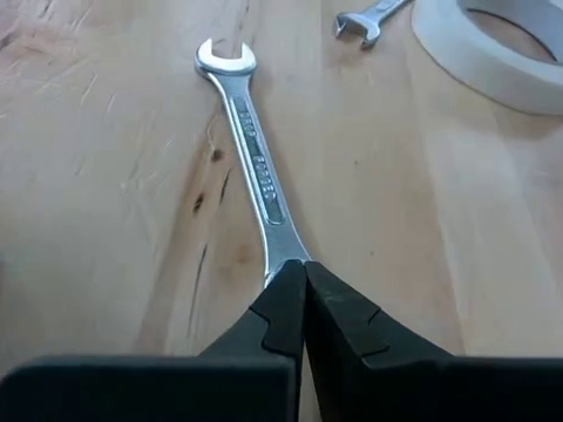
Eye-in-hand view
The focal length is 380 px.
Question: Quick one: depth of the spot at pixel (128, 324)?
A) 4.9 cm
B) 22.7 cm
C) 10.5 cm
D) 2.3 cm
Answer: C)

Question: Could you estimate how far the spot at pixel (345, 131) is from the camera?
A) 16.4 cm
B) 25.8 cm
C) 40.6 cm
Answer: A)

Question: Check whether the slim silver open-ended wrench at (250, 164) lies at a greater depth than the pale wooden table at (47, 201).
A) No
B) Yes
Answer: B)

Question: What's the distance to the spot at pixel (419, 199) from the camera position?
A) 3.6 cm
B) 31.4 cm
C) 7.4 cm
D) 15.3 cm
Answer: D)

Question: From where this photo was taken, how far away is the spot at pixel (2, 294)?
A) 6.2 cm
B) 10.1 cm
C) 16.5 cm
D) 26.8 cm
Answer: B)

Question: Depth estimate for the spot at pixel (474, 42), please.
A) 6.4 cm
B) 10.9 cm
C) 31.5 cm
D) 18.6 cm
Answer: D)

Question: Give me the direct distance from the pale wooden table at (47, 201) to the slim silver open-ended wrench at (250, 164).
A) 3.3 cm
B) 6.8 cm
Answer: B)

